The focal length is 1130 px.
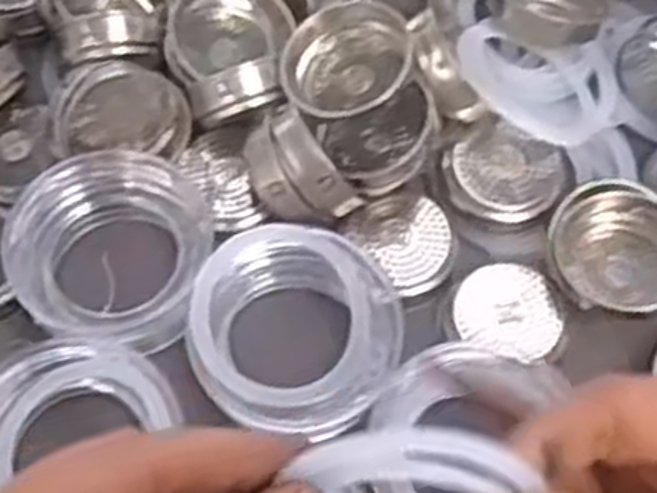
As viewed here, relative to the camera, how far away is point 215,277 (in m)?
0.364

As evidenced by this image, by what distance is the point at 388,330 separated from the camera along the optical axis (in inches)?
14.56

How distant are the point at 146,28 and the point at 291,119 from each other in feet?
0.224

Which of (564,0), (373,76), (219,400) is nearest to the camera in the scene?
(219,400)

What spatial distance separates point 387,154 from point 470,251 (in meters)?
0.047

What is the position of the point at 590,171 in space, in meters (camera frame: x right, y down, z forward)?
(0.095, -0.027, 0.419)

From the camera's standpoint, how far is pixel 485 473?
24.3 centimetres

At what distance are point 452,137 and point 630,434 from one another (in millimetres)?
176

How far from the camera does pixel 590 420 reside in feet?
0.831

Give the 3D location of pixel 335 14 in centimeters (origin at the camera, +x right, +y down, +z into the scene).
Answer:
(0.2, -7.9, 38.7)

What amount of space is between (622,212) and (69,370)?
7.50 inches

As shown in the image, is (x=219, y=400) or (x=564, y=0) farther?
(x=564, y=0)

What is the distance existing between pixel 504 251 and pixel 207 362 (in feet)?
0.390

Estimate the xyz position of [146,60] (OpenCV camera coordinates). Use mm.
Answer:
(-66, -68, 409)

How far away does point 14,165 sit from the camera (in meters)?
0.408

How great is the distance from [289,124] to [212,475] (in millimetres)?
167

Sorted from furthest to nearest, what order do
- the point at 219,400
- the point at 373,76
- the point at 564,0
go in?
the point at 564,0
the point at 373,76
the point at 219,400

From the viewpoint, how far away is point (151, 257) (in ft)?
1.345

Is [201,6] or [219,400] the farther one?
[201,6]

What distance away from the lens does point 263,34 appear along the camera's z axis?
417mm

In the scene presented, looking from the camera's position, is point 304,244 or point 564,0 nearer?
point 304,244

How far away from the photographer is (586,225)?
378 mm

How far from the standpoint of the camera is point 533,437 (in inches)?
9.90
